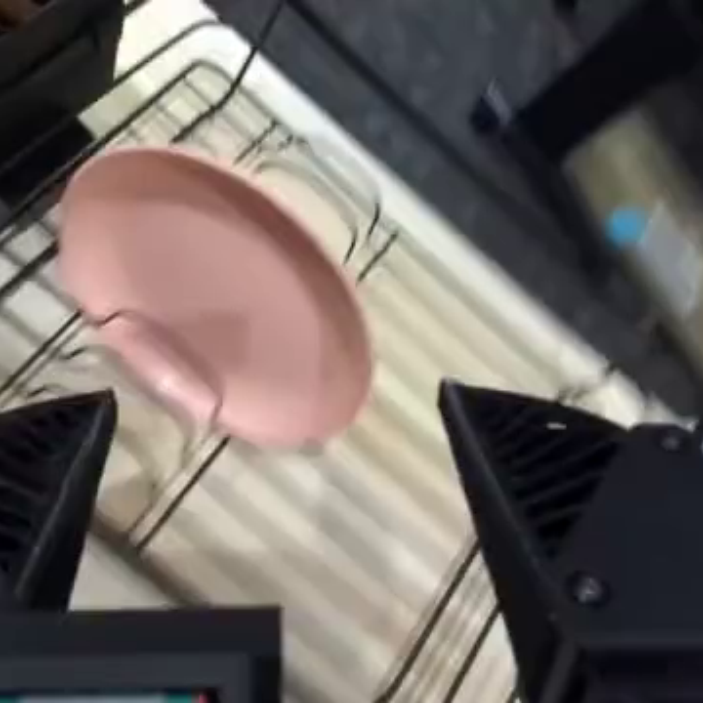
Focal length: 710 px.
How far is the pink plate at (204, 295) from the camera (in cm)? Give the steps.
Real span: about 19.0 cm
Edges: (84, 166), (344, 426)
Span in pixels = sqrt((344 - 84)^2 + (426 - 166)^2) = 368 px
Depth = focal length * real span / span in pixels = 710 * 19.0 / 368 = 36.7 cm
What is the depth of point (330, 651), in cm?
40.7
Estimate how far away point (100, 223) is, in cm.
39.5
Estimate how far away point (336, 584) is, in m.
0.418
